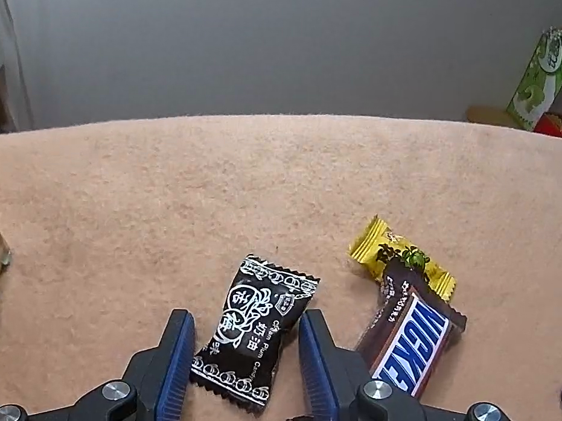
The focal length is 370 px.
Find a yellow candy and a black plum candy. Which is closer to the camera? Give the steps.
Yellow candy: pixel (399, 256), depth: about 13.7 cm
Black plum candy: pixel (255, 335), depth: about 11.6 cm
Compare the depths: 11.6 < 13.7
Answer: black plum candy
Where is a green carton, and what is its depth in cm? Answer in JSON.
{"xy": [547, 75], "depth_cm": 58.9}
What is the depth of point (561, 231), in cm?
17.2
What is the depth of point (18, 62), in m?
0.51
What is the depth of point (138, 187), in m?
0.16
